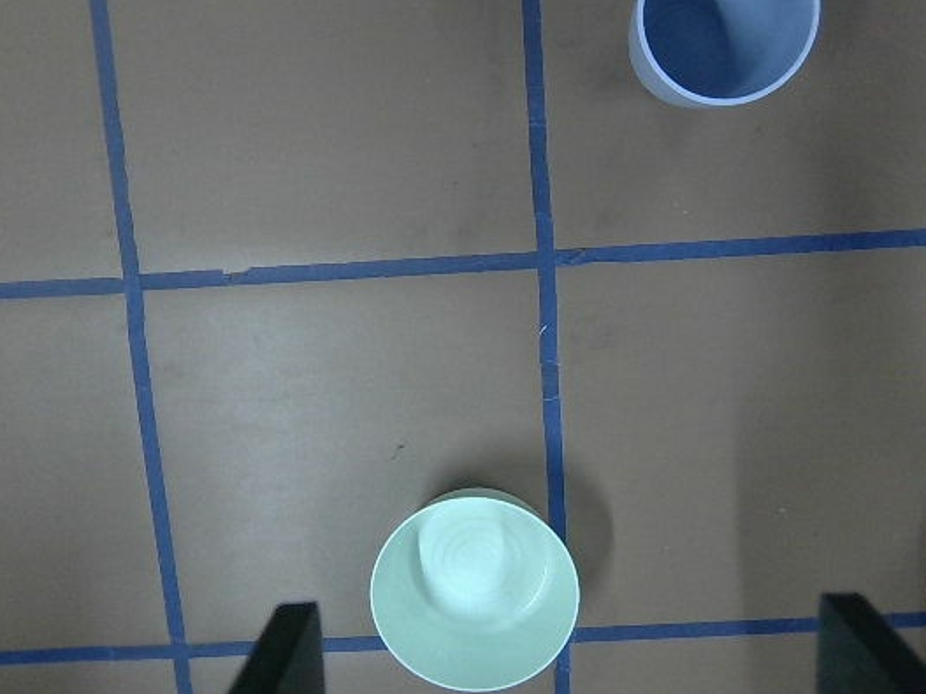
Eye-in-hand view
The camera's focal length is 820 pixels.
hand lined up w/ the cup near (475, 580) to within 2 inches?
No.
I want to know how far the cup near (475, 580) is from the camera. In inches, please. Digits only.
20.0
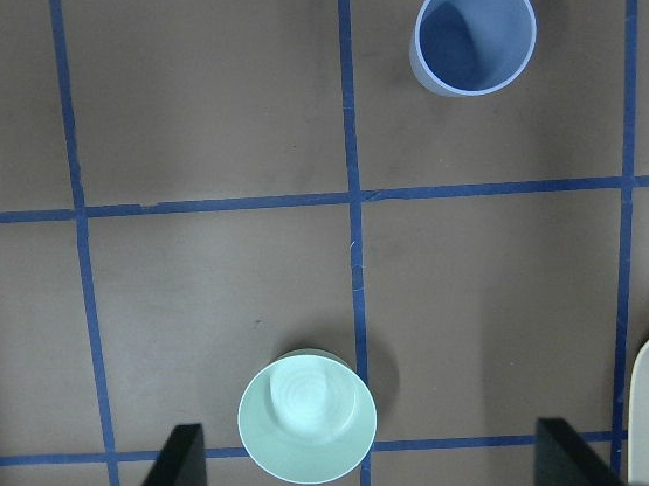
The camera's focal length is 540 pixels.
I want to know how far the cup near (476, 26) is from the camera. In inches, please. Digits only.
16.6
